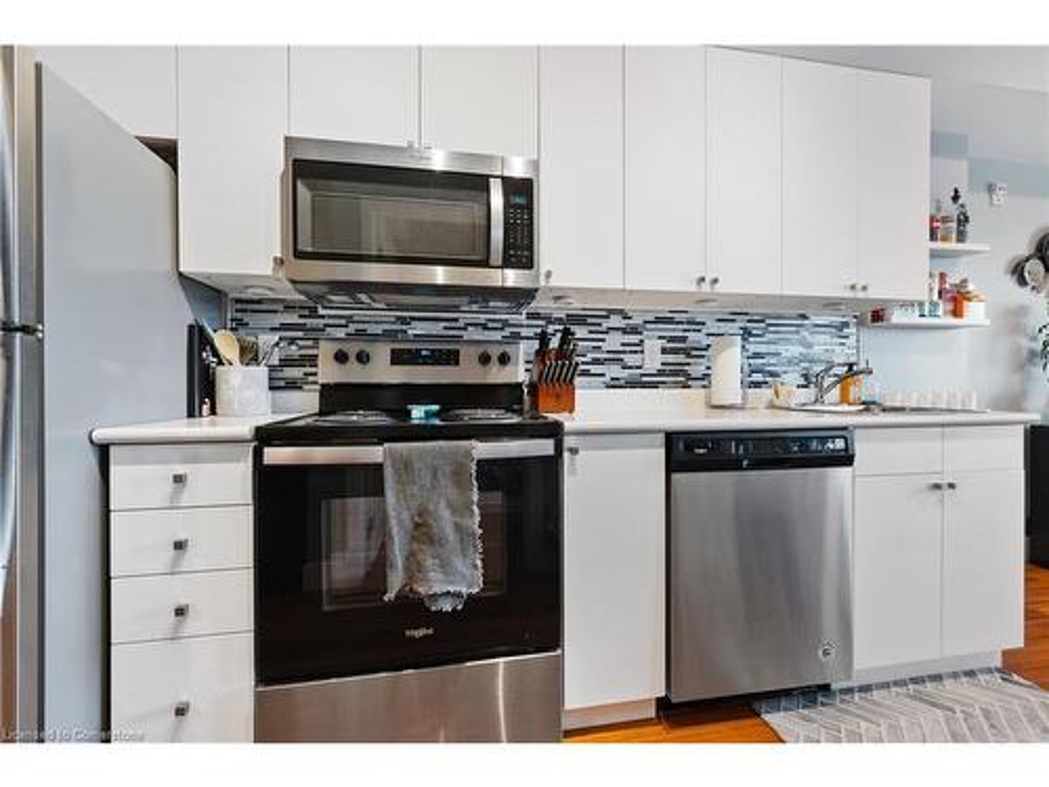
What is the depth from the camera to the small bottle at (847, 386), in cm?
233.2
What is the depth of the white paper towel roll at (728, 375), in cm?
217.4
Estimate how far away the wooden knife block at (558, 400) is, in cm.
193.9
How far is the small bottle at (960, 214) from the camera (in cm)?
252.0
